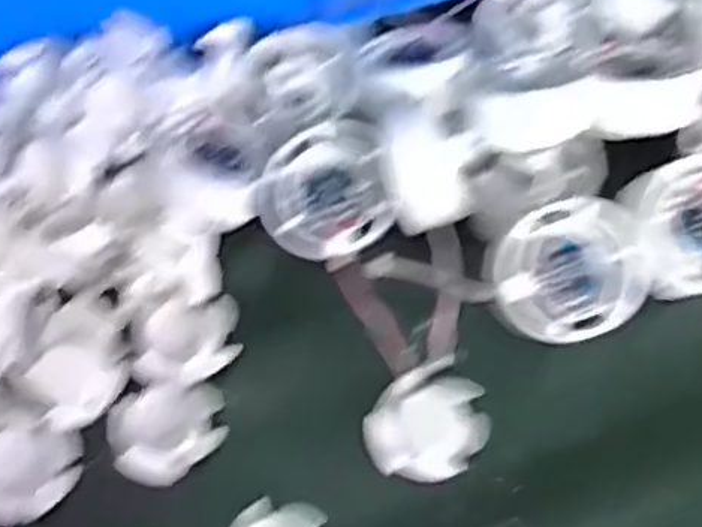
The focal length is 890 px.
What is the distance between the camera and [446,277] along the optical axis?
38.0cm

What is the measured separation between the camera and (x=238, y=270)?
418 millimetres

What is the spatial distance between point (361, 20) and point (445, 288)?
15.2cm

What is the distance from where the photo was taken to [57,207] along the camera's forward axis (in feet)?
1.26

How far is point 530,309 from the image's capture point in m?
0.35

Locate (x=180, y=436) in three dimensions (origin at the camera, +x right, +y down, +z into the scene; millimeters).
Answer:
(-69, 70, 353)

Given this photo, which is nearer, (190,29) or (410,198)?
(410,198)

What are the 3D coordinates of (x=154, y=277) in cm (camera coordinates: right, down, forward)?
(-8.3, 0.6, 37.4)

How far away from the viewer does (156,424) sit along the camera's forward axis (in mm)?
355

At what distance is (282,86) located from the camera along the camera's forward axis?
0.41 metres

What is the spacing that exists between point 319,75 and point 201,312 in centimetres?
12.4

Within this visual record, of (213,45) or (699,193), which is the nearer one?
(699,193)

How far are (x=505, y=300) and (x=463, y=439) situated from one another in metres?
0.06

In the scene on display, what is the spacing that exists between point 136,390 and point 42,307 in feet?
0.19

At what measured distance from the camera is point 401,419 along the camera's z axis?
0.35 m

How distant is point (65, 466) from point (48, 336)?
54mm

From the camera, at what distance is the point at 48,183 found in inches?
15.27

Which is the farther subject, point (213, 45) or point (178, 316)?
point (213, 45)

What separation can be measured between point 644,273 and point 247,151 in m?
0.18

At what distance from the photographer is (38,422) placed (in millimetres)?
354

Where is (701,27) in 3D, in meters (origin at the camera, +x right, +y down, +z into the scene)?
(0.153, -0.103, 0.395)
